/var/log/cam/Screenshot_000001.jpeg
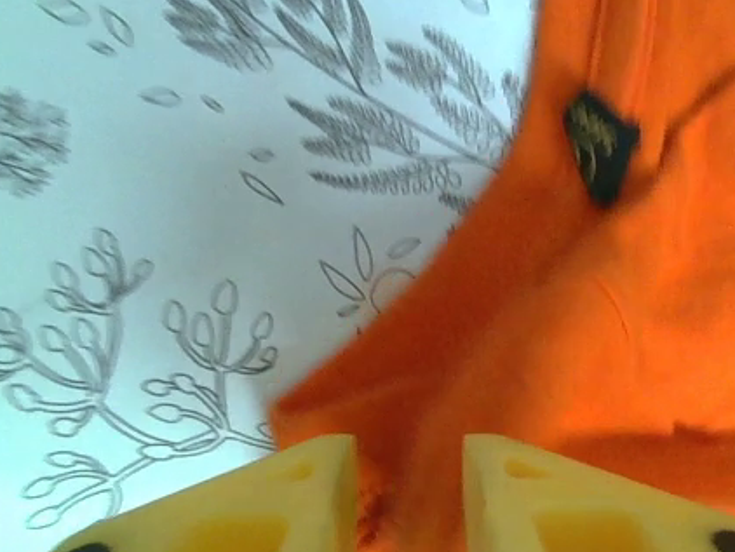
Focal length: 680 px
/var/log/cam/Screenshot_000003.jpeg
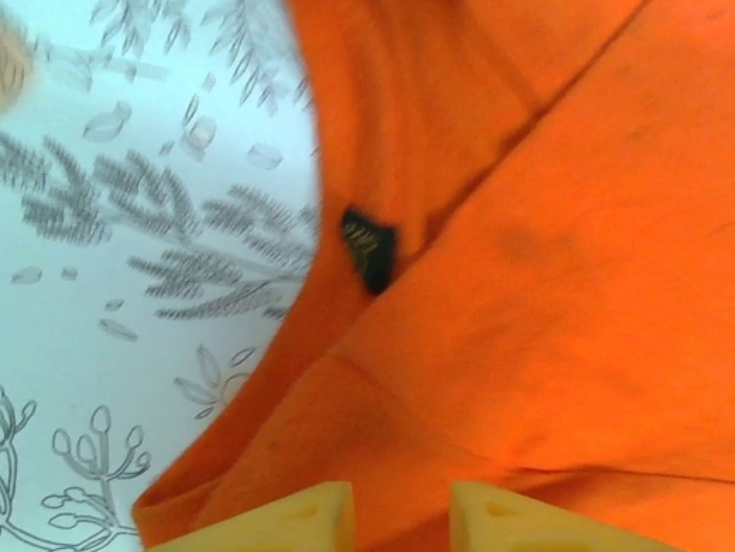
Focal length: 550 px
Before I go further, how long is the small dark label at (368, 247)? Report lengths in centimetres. Taking its longest dimension, the small dark label at (368, 247) measures about 2 cm.
